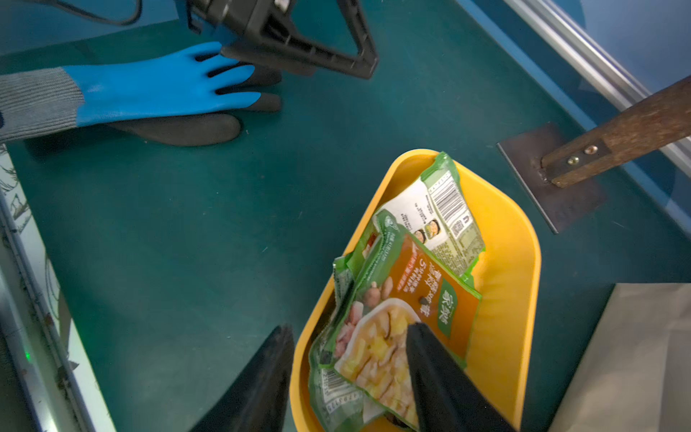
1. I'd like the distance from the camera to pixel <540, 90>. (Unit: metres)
Approx. 0.47 m
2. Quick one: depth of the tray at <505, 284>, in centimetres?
Approx. 25 cm
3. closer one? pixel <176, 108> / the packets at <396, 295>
The packets at <396, 295>
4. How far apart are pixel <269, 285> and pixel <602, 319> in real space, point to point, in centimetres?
Approx. 40 cm
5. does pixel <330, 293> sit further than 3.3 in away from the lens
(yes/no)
Yes
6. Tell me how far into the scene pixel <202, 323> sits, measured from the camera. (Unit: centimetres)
Approx. 21 cm
